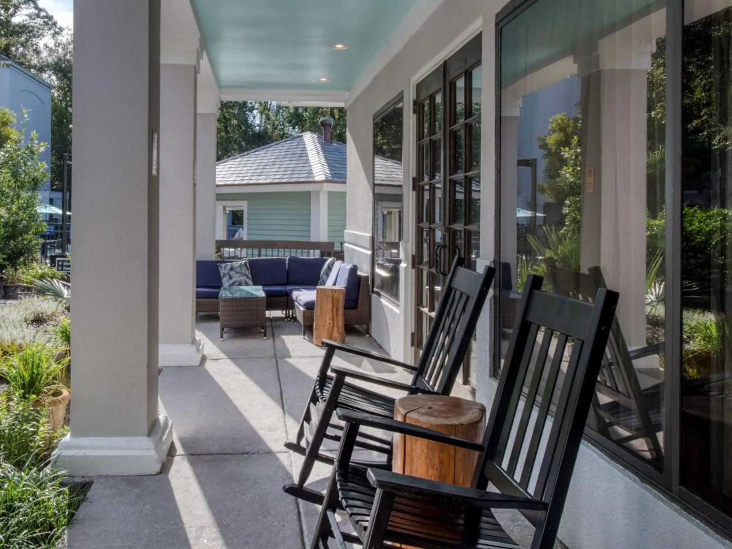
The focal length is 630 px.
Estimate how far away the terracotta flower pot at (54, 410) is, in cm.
362.1
